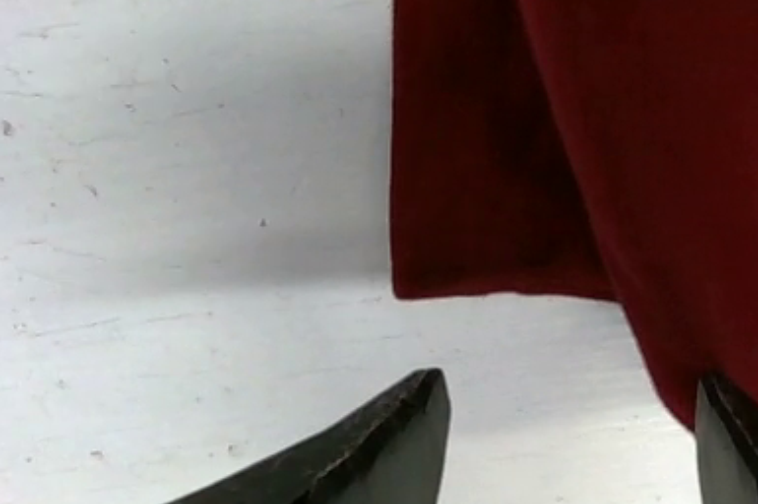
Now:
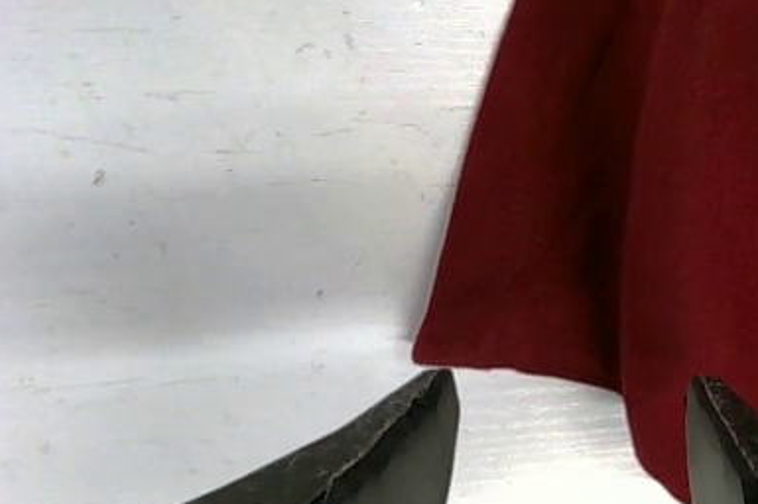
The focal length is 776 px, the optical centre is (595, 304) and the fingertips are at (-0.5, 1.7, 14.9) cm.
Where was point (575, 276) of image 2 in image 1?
[553, 188]
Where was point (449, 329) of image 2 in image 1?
[425, 258]
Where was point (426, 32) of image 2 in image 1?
out of view
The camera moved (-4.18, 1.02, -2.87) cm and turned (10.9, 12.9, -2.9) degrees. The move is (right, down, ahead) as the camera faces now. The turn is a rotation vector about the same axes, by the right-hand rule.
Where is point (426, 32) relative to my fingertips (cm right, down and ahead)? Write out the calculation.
Same point in image 1: out of view, so can't triangulate
Estimated depth: about 14.8 cm
Right of the camera = (x - centre x) * depth / focal length = (426 - 595) * 14.8 / 776 = -3.2 cm
Down from the camera = (y - centre y) * depth / focal length = (32 - 304) * 14.8 / 776 = -5.2 cm
Offset = (right, down, depth) - fingertips = (-3.2, -5.2, 14.8) - (-0.5, 1.7, 14.9) = (-2.7, -6.9, -0.1) cm
Between the fingers? no
